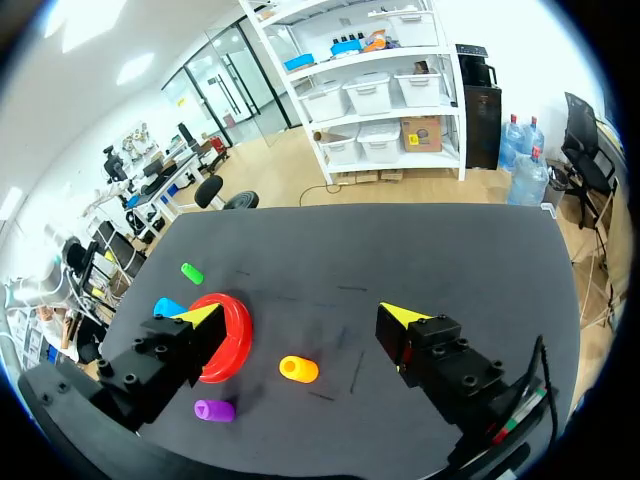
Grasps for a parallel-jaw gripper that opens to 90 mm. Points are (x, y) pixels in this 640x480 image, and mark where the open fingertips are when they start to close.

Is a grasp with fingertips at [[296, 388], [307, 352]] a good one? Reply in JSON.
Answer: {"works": true}

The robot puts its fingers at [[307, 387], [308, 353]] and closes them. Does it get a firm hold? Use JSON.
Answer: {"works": true}

